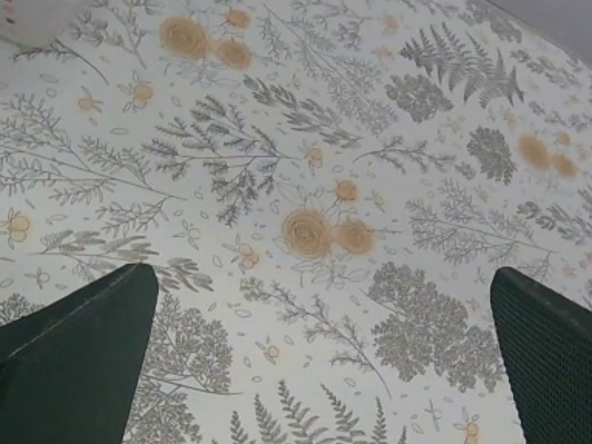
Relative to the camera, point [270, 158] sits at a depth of forty-six centimetres.
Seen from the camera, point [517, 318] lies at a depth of thirteen centimetres.
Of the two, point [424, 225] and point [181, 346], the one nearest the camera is point [181, 346].
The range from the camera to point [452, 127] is fifty-six centimetres.
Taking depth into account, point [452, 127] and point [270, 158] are twenty centimetres apart.
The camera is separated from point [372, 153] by fifty-one centimetres.
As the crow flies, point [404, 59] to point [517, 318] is forty-eight centimetres.
